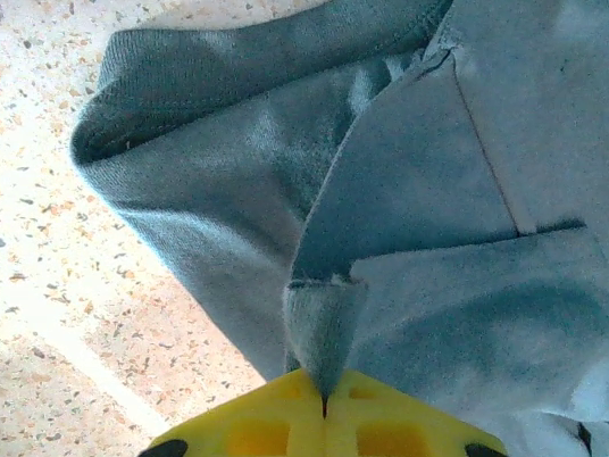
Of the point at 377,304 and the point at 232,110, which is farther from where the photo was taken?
the point at 377,304

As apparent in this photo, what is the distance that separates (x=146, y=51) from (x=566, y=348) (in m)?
0.214

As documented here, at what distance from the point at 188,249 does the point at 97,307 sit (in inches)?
1.51

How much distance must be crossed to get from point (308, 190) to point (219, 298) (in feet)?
0.174

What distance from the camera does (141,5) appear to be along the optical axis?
13.9 cm

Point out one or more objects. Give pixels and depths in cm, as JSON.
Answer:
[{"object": "slate-grey t-shirt", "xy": [467, 188], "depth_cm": 19.1}]

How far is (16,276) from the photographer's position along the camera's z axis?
0.485ft

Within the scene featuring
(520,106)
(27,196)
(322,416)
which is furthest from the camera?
(520,106)

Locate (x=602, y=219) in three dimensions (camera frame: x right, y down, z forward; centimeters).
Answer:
(15.7, -0.5, 22.5)

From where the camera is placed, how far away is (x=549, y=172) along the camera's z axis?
20.6 centimetres

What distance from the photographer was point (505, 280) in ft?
0.647

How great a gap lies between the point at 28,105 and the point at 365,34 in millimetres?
115

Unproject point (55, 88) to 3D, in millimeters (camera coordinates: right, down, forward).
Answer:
(-77, -43, 138)

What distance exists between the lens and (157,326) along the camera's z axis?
168mm

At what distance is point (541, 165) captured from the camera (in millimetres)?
203

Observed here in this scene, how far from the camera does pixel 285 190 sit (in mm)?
162

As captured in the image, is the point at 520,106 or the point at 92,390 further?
the point at 520,106

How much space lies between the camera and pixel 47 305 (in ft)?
0.502
